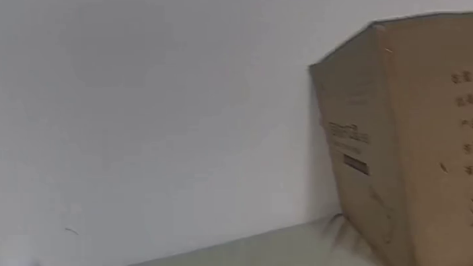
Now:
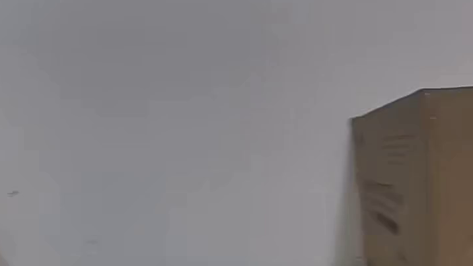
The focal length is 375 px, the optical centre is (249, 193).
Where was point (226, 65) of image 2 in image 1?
[175, 28]
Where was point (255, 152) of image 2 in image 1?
[215, 111]
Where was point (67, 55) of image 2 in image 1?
[13, 44]
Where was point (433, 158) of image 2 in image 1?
[391, 90]
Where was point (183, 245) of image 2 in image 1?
[157, 215]
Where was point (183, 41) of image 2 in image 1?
[128, 10]
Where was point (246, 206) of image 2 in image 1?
[214, 167]
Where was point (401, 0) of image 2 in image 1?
out of view
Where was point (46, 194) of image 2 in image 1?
[13, 187]
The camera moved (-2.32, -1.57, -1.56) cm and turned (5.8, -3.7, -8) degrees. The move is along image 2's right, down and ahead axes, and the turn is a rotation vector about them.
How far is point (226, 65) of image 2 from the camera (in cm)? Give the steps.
Same point in image 1: (175, 28)
Lens distortion: too large to triangulate
Estimated depth ≈ 118.2 cm
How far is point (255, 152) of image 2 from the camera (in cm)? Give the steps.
Same point in image 1: (215, 111)
Lens distortion: small
Without the rotation = (215, 111) rotated by (-5.8, 3.7, 8) degrees = (249, 148)
Parallax in x = 249 - 255 = -6 px, too small to triangulate
Estimated depth ≈ 120.7 cm
